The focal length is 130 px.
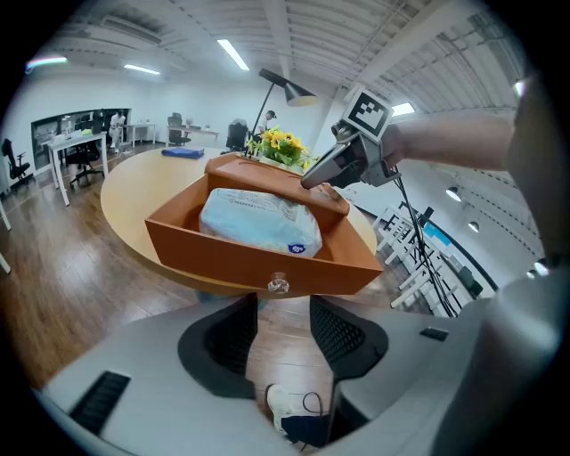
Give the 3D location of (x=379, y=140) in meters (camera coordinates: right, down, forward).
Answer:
(0.140, -0.129, 0.156)

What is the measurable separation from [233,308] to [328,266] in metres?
0.092

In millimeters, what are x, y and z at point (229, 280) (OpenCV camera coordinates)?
(-60, 57, 131)

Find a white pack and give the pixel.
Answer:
(259, 223)

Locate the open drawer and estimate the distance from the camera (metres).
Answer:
[253, 263], 0.120 metres

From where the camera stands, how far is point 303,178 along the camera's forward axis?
9.33 inches

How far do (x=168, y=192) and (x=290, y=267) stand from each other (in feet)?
0.886

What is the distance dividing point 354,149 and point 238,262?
21.9cm

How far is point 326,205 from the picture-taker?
0.704 feet

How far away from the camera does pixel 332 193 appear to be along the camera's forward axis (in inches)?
10.13

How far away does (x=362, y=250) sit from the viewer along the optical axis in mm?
183

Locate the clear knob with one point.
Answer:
[278, 286]

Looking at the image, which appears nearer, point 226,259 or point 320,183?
point 226,259

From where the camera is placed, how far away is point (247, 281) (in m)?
0.132

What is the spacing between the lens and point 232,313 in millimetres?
69

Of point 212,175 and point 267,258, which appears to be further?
point 212,175

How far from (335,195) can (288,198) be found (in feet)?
0.362

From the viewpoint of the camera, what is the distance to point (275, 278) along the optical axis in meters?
0.129

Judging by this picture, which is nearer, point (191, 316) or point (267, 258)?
point (191, 316)

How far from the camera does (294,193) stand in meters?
0.201
